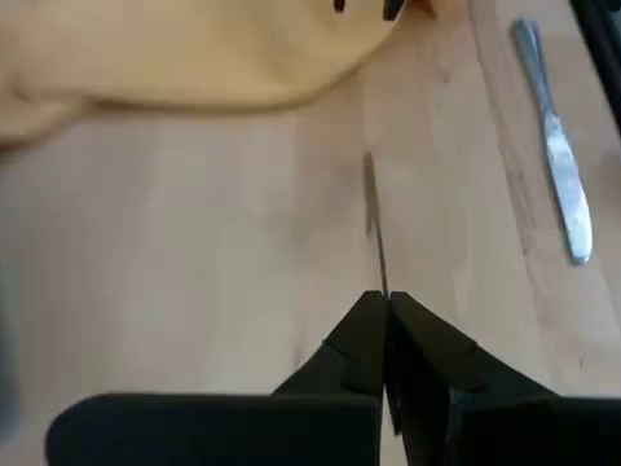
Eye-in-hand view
the knife located at (371, 227) / the point at (130, 130) distance	18.0 cm
the knife located at (371, 227) camera range	26.3 cm
camera range gap the point at (130, 130) over the point at (139, 361)	6.8 cm
camera depth of the point at (578, 137)	29.3 cm
